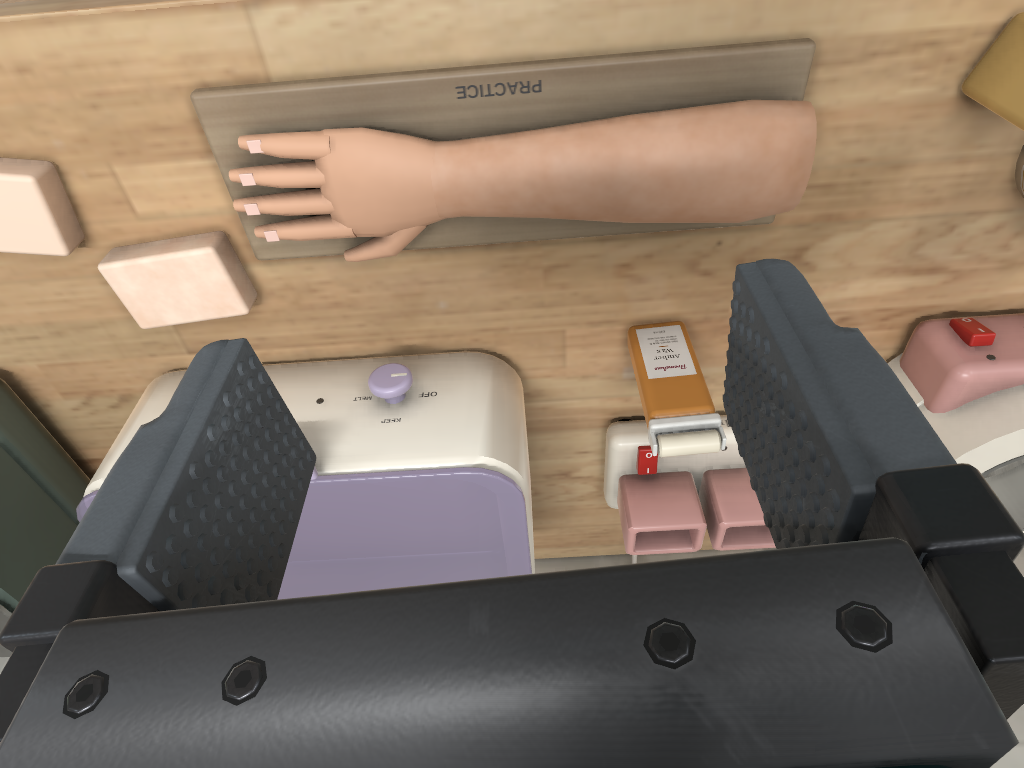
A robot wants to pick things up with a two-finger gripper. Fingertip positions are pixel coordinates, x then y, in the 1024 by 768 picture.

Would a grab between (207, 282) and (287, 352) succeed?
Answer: No

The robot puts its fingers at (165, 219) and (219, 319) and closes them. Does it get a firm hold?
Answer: Yes

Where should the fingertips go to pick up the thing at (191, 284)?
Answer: [[204, 225], [257, 303]]

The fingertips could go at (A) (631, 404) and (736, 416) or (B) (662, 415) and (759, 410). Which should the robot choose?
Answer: A

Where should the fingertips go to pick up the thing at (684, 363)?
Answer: [[632, 434], [729, 395]]

